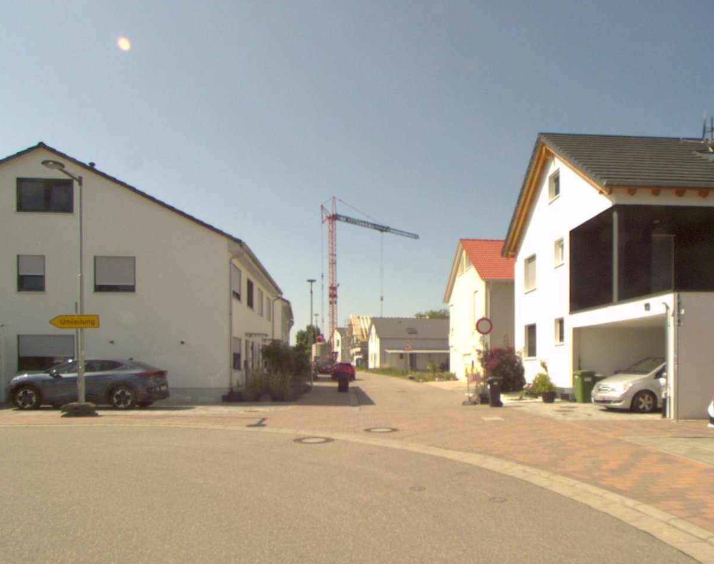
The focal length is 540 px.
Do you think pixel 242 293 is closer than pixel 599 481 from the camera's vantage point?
No

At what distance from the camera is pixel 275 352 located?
85.9 feet

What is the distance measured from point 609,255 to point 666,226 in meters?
1.89

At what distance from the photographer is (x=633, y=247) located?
18399mm

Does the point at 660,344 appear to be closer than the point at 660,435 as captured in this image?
No

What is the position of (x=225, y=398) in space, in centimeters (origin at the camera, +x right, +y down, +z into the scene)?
(-470, 431, 1952)

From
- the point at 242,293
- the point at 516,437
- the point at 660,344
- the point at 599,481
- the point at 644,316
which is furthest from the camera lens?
the point at 242,293

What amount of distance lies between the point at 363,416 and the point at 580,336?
8.46 m

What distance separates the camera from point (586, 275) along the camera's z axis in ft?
60.0

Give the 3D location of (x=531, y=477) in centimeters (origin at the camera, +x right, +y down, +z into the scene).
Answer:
(241, 265, 683)

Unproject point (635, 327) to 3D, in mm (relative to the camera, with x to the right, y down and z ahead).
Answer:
(8734, 1413, 16134)

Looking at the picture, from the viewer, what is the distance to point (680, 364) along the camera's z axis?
11.9 meters

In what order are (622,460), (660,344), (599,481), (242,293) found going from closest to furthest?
(599,481) < (622,460) < (660,344) < (242,293)

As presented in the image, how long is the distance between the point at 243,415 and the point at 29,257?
413 inches

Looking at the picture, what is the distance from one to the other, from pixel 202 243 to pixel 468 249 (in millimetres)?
17900

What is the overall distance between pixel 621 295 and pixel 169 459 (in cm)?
1264

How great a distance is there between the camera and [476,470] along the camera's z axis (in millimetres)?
7465

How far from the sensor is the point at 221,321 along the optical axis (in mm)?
20163

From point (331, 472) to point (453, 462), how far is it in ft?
6.48

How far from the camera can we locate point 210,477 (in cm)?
762

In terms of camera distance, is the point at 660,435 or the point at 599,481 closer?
the point at 599,481

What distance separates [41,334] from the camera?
1996 cm

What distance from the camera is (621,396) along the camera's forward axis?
13245 mm
